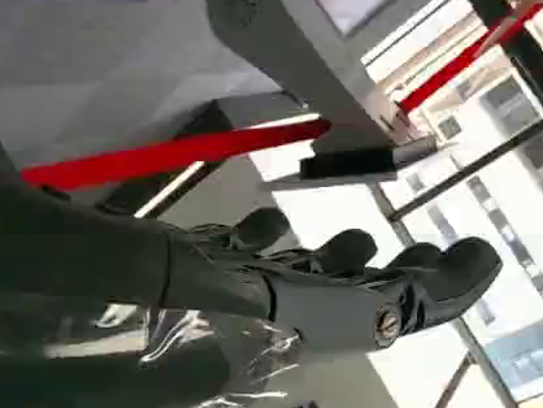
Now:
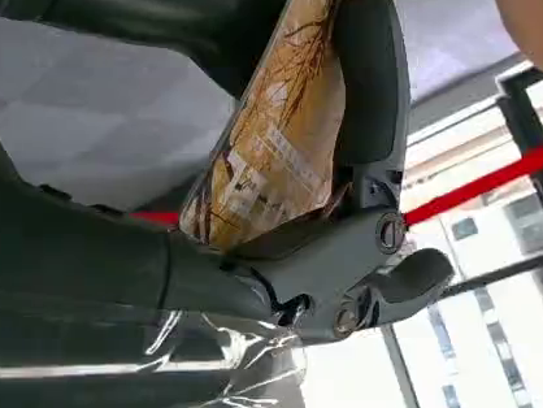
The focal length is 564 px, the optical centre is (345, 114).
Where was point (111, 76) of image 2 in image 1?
[70, 42]
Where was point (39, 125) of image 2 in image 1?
[9, 109]
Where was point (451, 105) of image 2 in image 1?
[413, 9]
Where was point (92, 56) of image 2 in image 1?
[47, 24]
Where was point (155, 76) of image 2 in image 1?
[115, 33]
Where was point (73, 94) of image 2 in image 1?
[36, 69]
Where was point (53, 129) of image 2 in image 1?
[24, 110]
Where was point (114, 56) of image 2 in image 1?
[69, 20]
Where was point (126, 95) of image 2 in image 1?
[90, 60]
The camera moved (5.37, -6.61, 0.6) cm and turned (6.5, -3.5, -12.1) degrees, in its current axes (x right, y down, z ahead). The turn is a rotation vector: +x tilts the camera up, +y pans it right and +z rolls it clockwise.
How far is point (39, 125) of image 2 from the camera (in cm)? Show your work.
In image 1: (9, 109)
Lens distortion: small
With the camera's turn undone = (9, 109) rotated by (-6.5, 3.5, 12.1) degrees = (56, 107)
Parallax in y = 107 − 125 = -18 px
Pixels from centre = 107 − 114 = -7 px
Depth = (focal length × move down − pixels from centre × move ahead) / parallax = (564 × (-6.61) − (-7) × 0.6) / (-18) = (-3728.04 − (-4.2)) / (-18) = -3723.84 / (-18) = 206.9 cm
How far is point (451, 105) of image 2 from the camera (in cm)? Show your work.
In image 1: (413, 9)
Lens distortion: small
With the camera's turn undone = (413, 9) rotated by (-6.5, 3.5, 12.1) degrees = (461, 93)
Parallax in y = 93 − 105 = -12 px
Pixels from centre = 93 − 114 = -21 px
Depth = (focal length × move down − pixels from centre × move ahead) / parallax = (564 × (-6.61) − (-21) × 0.6) / (-12) = (-3728.04 − (-12.6)) / (-12) = -3715.44 / (-12) = 309.6 cm
